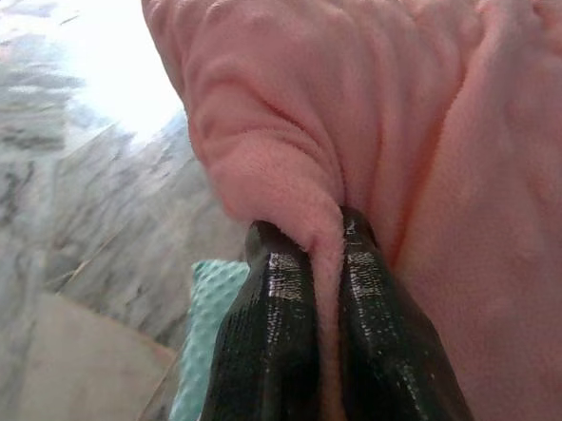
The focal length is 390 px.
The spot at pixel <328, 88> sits 4.1 inches from the camera.
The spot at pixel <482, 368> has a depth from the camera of 3.4 inches.
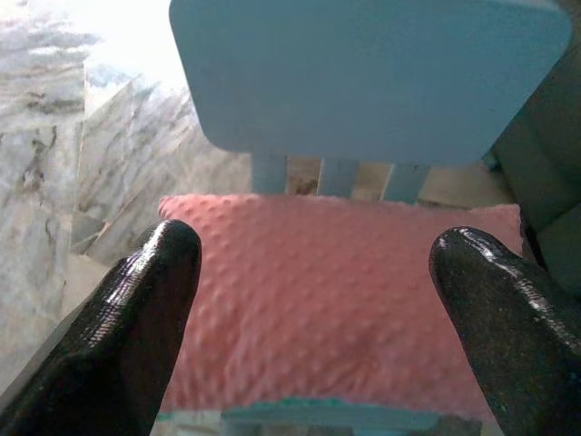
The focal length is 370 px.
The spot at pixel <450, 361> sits 12.9 inches from the camera.
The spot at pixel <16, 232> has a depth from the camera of 34.9 inches.
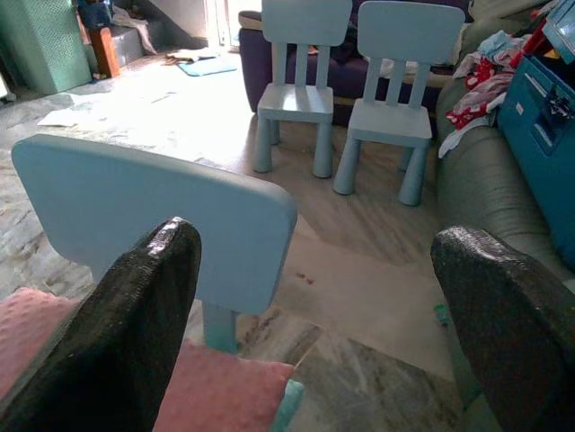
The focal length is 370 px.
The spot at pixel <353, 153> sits 52.8 inches from the camera.
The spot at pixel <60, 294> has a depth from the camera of 40.3 inches.
